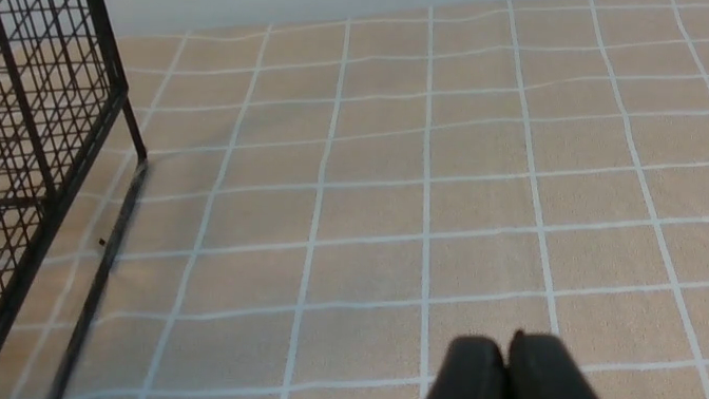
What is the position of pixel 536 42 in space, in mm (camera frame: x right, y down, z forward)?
(104, -90, 538)

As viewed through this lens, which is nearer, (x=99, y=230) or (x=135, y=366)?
(x=135, y=366)

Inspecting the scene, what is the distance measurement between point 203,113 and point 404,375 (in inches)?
8.81

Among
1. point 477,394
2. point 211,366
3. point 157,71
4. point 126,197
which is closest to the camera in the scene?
point 477,394

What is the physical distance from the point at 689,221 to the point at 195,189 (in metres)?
0.225

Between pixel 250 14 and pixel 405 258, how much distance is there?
0.261 m

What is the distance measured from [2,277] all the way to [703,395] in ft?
0.859

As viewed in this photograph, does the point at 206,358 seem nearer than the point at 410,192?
Yes

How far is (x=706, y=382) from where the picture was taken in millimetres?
323

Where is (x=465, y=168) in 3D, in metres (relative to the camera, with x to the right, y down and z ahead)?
(0.052, -0.015, 0.447)

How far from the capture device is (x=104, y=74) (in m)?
0.485

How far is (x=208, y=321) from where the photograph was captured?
38.3cm

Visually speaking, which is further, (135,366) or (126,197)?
(126,197)

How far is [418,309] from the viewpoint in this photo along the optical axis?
372 millimetres

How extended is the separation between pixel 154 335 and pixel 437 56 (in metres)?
0.239

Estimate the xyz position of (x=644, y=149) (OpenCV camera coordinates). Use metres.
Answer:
(0.137, -0.023, 0.440)

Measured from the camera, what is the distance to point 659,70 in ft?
1.633

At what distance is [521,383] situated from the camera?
0.325 feet

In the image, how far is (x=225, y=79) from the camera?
1.780ft

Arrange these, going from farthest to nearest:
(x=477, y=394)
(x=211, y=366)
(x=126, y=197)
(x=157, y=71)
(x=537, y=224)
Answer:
(x=157, y=71) > (x=126, y=197) > (x=537, y=224) > (x=211, y=366) > (x=477, y=394)

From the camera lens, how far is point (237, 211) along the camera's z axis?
1.444ft

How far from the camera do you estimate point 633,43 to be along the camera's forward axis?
52.5 centimetres

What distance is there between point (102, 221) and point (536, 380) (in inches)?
14.53
